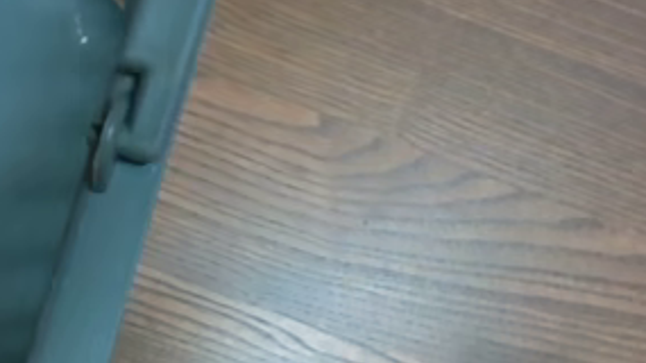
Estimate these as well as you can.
Taking depth into account, what's the distance between pixel 329,132 and pixel 168,171, in mm? Don't use digits.

one hundred millimetres

What distance separates pixel 520,209 from the camera, in mm? Don't use digits.

four hundred seventy-four millimetres

Is pixel 472,73 or is pixel 119,32 the farther one from the camera?

pixel 472,73

At what distance from the camera does pixel 168,171 appear, in mm? Don't use digits.

four hundred twenty-nine millimetres

